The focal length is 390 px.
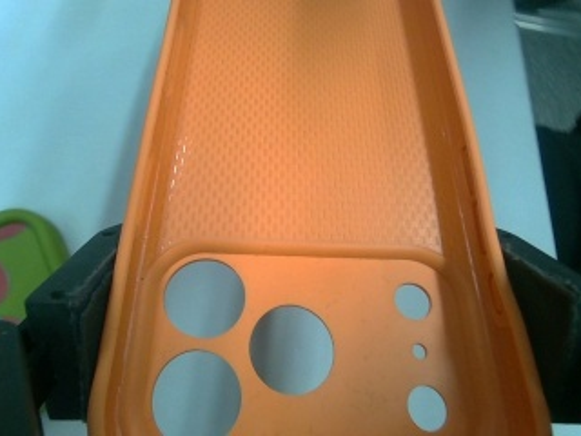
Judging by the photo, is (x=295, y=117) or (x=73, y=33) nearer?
(x=295, y=117)

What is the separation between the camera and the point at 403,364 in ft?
0.236

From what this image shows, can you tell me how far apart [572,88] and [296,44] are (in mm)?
1276

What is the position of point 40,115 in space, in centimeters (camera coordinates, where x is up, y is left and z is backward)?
(4.9, 12.0, -17.9)

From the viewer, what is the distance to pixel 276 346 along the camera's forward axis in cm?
15.4

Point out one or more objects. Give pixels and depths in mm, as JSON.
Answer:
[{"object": "orange phone case", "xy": [307, 226], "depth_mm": 81}]

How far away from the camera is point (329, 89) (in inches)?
3.96

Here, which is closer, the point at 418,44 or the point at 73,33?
the point at 418,44

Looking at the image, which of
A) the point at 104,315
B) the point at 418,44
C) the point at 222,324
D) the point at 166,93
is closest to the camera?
the point at 104,315

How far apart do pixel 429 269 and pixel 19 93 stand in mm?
203

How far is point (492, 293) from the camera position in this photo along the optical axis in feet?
0.251

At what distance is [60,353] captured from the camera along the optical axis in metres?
0.058

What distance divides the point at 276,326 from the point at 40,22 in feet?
0.664

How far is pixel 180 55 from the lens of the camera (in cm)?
9.8

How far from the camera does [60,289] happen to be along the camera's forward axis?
0.197 feet

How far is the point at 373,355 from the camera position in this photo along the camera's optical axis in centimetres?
7.1

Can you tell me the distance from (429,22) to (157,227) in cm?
9.3

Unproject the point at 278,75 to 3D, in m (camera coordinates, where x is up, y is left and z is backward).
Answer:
(0.036, 0.003, -0.100)
